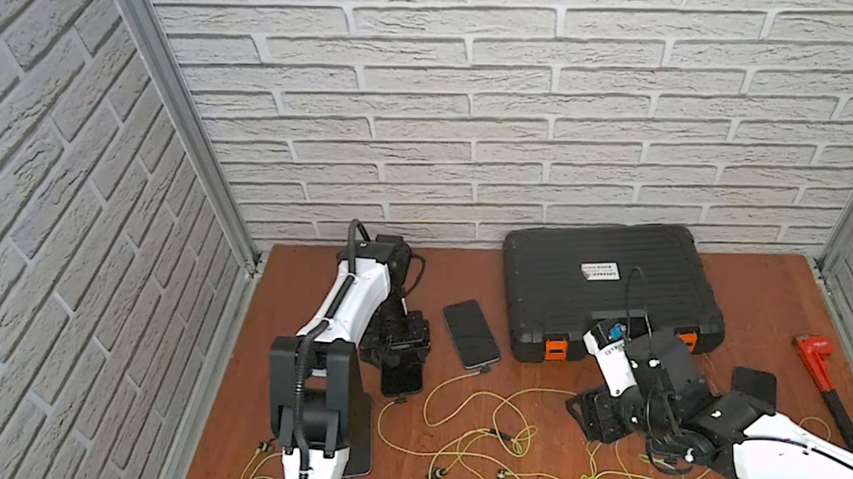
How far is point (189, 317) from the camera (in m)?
1.052
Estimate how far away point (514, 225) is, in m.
1.207
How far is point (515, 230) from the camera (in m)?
1.220
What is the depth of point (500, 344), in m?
1.098
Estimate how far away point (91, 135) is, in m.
0.795
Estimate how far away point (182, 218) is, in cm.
102.8
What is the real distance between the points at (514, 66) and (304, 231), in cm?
54.3
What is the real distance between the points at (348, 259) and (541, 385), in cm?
41.1
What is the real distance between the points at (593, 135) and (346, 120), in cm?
42.7
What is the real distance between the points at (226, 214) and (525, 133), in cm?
58.1
